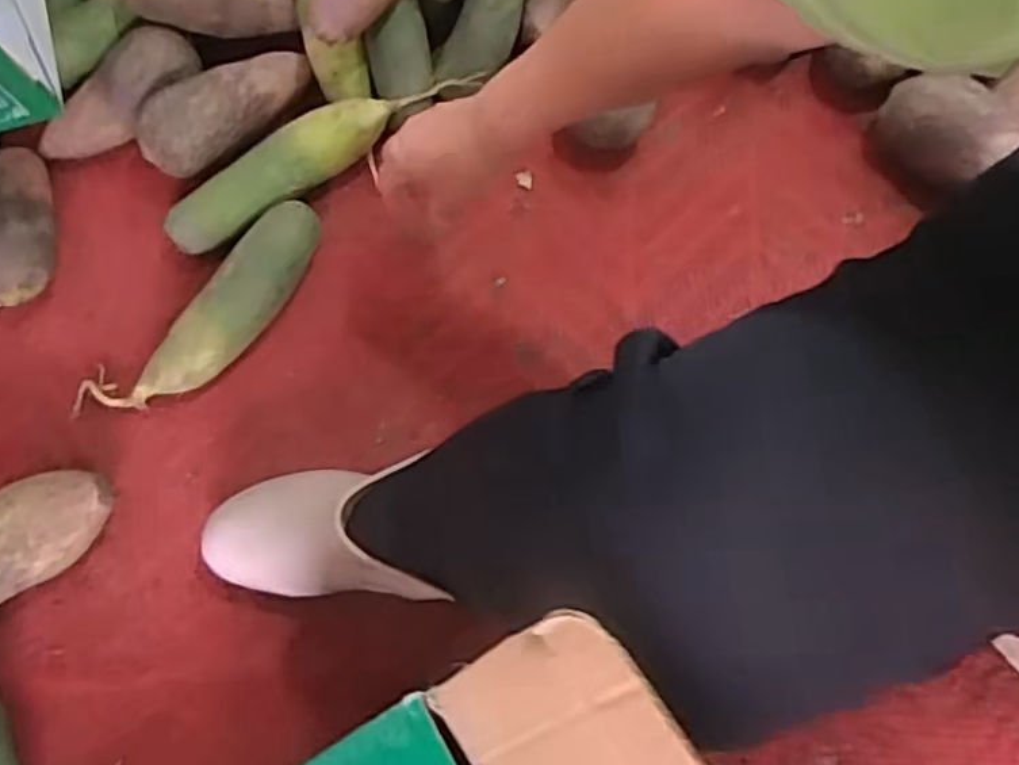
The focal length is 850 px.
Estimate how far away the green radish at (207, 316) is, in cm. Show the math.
Edges: (74, 412), (301, 201)
Real size ≈ 25.0 cm
Apparent size = sqrt((301 - 74)^2 + (412 - 201)^2) = 310 px
Depth = focal length * real size / apparent size = 850 * 25.0 / 310 = 68.5 cm
